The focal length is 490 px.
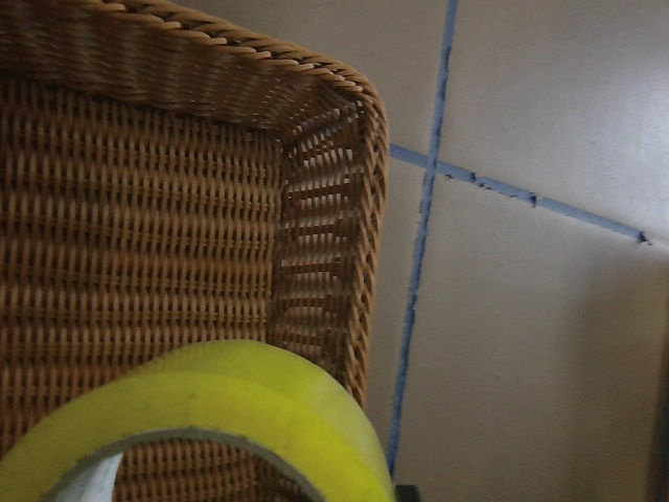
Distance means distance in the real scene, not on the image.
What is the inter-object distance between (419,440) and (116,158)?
301mm

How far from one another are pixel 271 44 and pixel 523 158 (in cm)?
28.0

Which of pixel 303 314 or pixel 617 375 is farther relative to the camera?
pixel 617 375

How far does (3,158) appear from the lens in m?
0.240

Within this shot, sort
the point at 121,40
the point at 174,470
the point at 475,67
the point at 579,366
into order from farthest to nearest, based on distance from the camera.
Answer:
the point at 579,366 > the point at 475,67 > the point at 174,470 > the point at 121,40

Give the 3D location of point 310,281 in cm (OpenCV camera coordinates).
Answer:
(-1.5, 1.7, 29.5)

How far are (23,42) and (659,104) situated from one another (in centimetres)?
60.8

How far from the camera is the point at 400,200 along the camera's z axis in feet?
1.220

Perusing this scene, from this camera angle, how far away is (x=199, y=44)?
0.231m

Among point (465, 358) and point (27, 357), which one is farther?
point (465, 358)

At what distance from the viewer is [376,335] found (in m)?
0.365

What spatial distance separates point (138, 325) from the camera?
27.6 centimetres

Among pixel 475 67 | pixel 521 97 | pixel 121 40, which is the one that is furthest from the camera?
pixel 521 97

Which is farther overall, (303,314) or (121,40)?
(303,314)

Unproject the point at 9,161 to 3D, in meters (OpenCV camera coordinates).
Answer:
(-0.161, -0.046, 0.240)

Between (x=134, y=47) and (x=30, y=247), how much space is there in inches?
4.46

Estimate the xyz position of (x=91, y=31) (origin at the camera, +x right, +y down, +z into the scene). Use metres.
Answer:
(-0.110, -0.100, 0.219)

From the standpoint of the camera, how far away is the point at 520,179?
437 millimetres

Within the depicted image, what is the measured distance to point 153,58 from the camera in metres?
0.237

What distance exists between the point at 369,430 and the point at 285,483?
182mm

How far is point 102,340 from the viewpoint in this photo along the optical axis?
0.267 m

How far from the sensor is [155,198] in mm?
276

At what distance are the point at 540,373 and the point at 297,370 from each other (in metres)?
0.386
